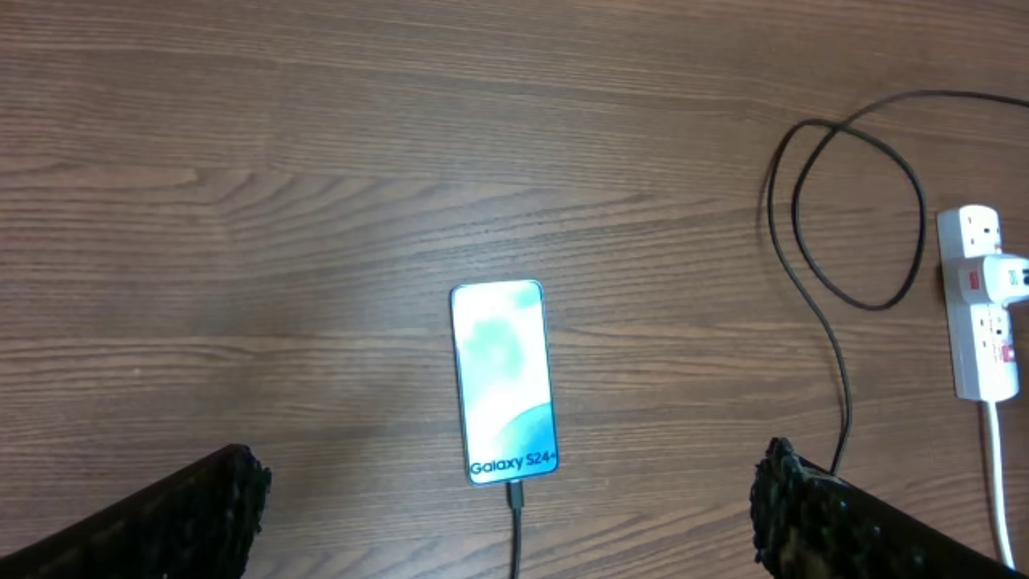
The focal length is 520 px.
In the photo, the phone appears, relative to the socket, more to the left.
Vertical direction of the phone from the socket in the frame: down
